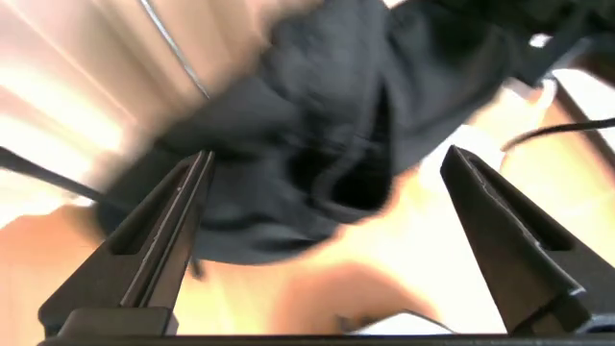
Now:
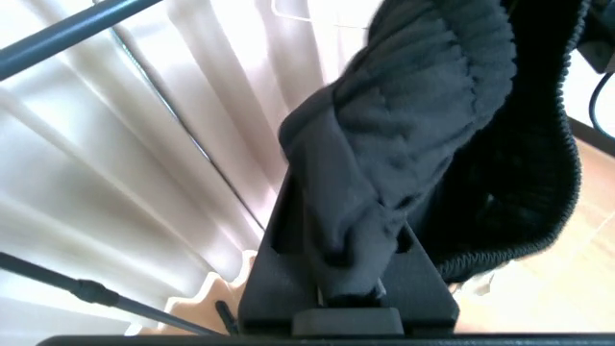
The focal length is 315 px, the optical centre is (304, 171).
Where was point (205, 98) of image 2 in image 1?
out of view
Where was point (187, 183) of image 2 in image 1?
[152, 66]
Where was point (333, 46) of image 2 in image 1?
out of view
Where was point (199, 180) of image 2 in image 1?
[166, 66]
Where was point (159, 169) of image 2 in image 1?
[117, 43]
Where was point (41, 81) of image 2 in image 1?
out of view
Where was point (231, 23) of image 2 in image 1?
out of view
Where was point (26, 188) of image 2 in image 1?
out of view
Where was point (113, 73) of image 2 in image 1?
out of view
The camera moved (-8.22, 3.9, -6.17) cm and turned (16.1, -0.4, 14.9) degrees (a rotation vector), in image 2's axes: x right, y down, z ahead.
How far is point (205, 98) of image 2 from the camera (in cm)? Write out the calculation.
Same point in image 1: out of view, so can't triangulate
Depth by eye ≈ 78.9 cm
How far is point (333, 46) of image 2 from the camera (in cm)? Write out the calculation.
Same point in image 1: out of view, so can't triangulate
Depth by eye ≈ 96.5 cm
